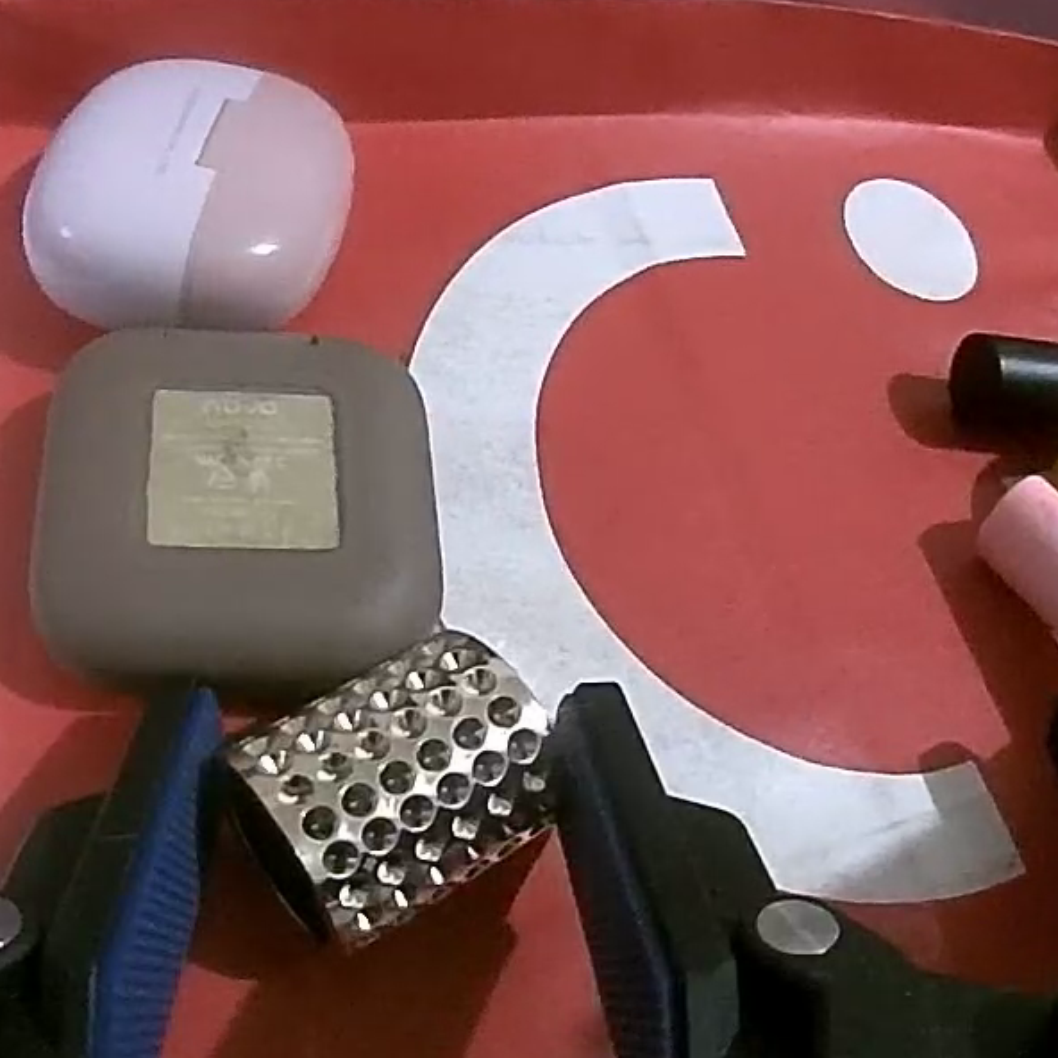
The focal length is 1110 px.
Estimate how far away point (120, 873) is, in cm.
8.5
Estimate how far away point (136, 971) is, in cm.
7.9
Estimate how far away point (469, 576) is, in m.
0.148
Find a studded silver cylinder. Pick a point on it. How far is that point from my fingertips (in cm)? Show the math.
Where the fingertips would meet: at (377, 724), depth ≈ 13.1 cm
Studded silver cylinder: at (374, 797), depth ≈ 10.6 cm
Ahead = object depth − fingertip depth = 10.6 − 13.1 = -2.5 cm
Right of the fingertips ≈ 0.0 cm
Down from the fingertips ≈ 0.1 cm
Straight-line distance = √(ahead² + right² + down²) = √((-2.5)² + 0.0² + 0.1²) = 2.5 cm
